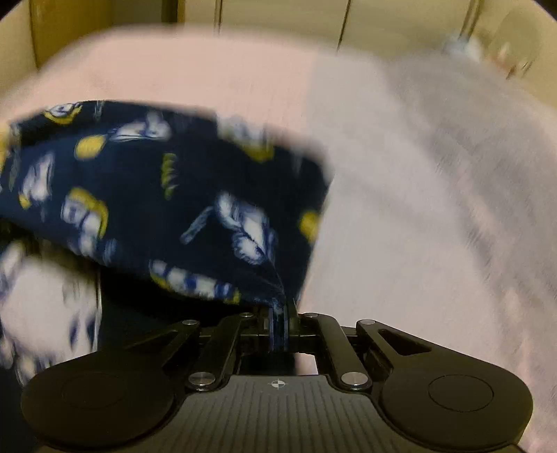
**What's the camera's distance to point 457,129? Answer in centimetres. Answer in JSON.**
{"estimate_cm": 40.6}

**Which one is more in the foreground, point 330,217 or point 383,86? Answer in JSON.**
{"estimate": "point 330,217"}

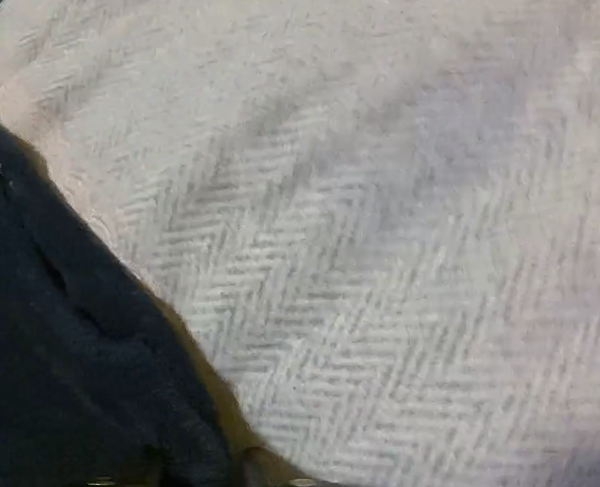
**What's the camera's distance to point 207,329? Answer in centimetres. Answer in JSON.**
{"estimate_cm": 16.6}

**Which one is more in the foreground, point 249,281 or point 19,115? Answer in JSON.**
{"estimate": "point 249,281"}

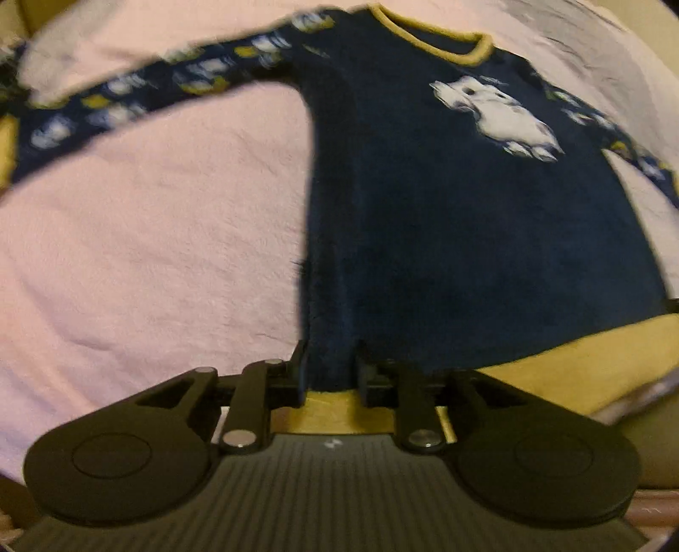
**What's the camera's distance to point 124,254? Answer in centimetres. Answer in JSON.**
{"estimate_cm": 18.7}

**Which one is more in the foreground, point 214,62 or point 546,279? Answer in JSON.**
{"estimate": "point 546,279"}

